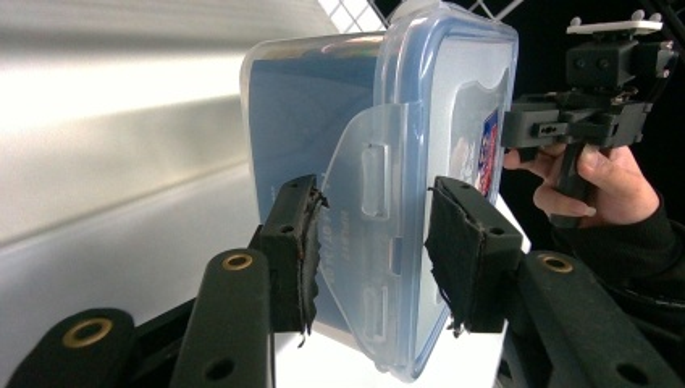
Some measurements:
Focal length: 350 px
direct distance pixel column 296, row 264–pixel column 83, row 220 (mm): 121
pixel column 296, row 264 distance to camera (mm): 78
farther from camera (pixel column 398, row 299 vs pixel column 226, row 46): pixel column 226, row 46
